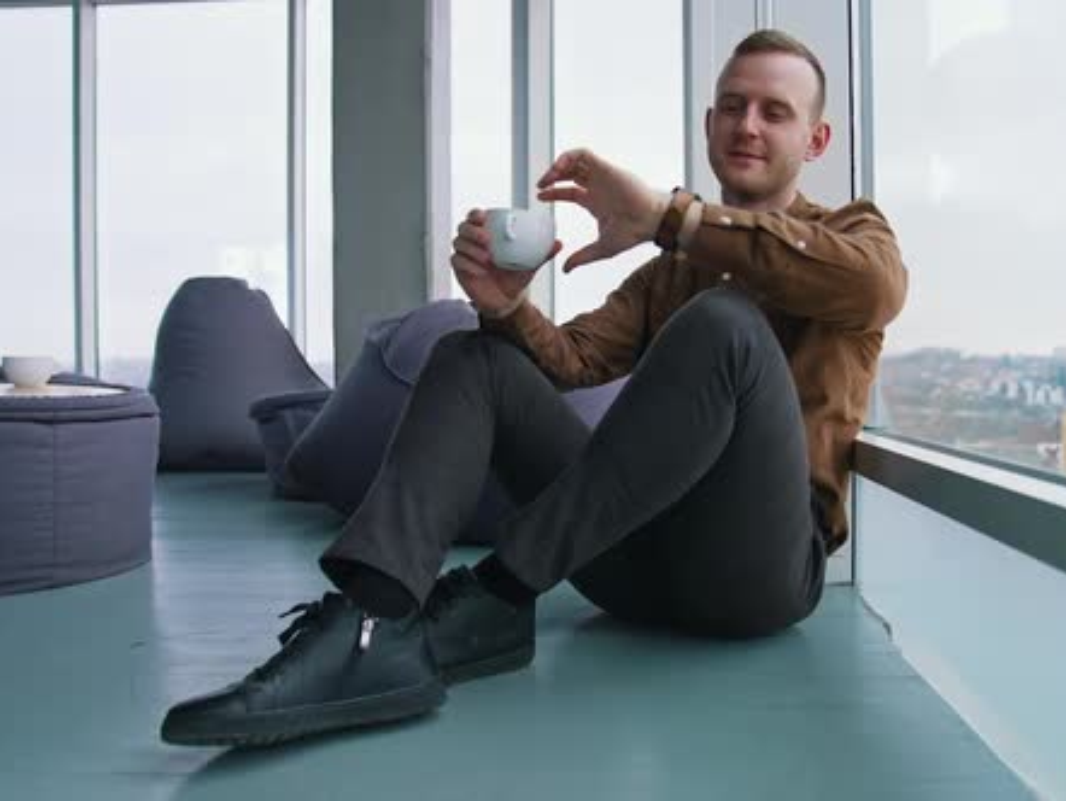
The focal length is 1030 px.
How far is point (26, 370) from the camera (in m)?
2.137
